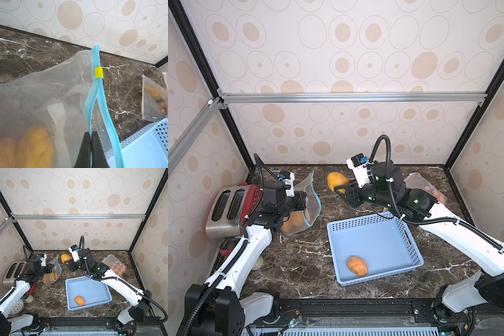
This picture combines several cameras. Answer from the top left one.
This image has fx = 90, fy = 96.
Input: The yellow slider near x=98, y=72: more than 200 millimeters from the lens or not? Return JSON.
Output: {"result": false}
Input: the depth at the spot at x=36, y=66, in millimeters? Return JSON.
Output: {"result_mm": 349}
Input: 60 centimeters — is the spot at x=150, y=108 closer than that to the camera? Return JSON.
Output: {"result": true}
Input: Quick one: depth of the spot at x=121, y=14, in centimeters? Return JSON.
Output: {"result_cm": 40.9}
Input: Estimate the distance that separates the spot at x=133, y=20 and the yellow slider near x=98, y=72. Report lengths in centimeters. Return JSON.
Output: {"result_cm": 47.6}
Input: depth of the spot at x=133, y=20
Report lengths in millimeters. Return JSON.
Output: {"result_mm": 439}
